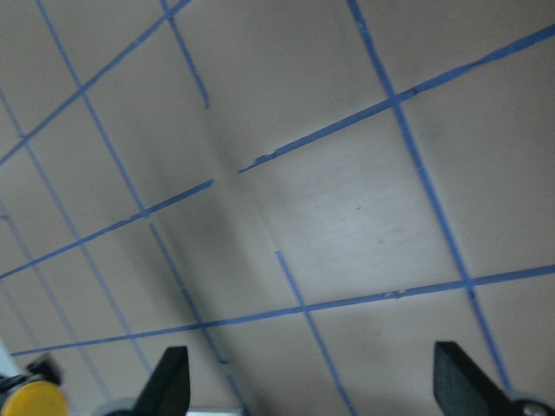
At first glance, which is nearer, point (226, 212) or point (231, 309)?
point (226, 212)

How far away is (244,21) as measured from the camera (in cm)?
52.4

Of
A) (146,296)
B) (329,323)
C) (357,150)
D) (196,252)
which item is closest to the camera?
(357,150)

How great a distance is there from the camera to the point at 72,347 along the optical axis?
1.049 metres

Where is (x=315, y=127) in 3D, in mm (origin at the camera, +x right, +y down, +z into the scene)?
(47, -105, 525)

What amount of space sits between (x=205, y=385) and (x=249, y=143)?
531 millimetres

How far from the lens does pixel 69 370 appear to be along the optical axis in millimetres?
1102

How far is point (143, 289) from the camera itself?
32.24 inches

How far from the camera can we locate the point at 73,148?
77.9 cm

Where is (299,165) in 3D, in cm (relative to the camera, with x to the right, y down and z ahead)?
(2.8, -5.8, 55.4)

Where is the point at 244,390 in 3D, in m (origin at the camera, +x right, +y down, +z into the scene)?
(-0.066, 0.349, 0.771)

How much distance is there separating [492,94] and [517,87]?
2.3cm

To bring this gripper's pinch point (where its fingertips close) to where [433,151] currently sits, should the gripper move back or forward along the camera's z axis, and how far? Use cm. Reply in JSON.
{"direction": "forward", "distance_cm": 30.5}

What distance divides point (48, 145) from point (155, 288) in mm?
362

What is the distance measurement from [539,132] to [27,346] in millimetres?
1359

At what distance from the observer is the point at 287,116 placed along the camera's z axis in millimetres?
539

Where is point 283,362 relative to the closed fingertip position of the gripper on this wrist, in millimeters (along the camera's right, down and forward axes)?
(-5, 210, 536)

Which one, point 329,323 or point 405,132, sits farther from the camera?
point 329,323

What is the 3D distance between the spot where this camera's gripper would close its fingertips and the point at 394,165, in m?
0.373

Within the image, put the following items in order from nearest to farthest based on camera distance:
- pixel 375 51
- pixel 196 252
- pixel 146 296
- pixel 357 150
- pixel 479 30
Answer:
pixel 479 30 < pixel 375 51 < pixel 357 150 < pixel 196 252 < pixel 146 296

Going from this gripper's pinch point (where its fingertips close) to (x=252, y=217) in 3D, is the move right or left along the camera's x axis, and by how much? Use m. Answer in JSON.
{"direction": "left", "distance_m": 0.053}

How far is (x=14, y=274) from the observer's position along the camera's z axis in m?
1.070

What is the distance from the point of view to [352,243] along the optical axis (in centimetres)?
55.4

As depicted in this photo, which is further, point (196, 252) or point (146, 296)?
point (146, 296)

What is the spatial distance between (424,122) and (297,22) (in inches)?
7.72

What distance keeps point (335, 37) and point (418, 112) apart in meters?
0.132

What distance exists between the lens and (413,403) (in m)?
0.593
